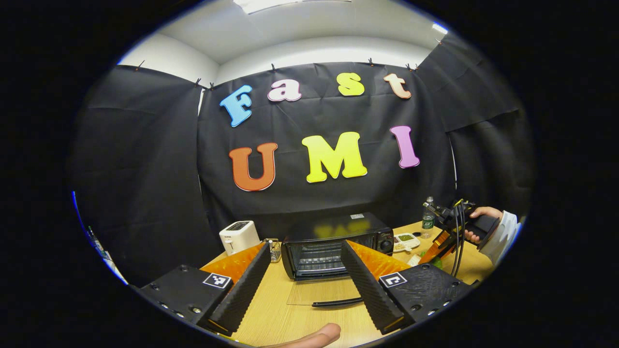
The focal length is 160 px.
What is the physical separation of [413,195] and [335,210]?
0.51 metres

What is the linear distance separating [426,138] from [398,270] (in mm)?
1104

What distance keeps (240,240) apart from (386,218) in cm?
79.6

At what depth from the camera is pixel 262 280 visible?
0.43 meters

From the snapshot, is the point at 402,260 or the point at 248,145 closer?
the point at 402,260

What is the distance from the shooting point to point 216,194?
0.87m

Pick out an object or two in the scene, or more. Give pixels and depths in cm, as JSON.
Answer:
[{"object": "white toaster", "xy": [239, 236], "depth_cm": 57.4}, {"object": "black electric oven", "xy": [333, 241], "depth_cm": 39.5}]

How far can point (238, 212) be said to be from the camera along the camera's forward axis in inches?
34.34

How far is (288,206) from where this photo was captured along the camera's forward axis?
0.85m

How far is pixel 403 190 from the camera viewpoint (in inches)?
31.54

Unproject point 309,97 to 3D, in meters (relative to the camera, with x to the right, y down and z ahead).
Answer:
(0.015, -0.598, 0.900)

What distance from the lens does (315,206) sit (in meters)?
0.84

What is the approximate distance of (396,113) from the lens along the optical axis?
82.0 centimetres

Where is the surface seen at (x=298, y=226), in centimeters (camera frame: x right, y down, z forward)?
(-3.1, 20.9, 54.4)

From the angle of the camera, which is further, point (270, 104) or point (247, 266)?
point (270, 104)

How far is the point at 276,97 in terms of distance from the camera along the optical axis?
91.9 cm

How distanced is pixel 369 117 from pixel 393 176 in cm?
43.5

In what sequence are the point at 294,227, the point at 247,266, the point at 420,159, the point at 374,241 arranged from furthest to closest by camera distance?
the point at 420,159 → the point at 294,227 → the point at 374,241 → the point at 247,266
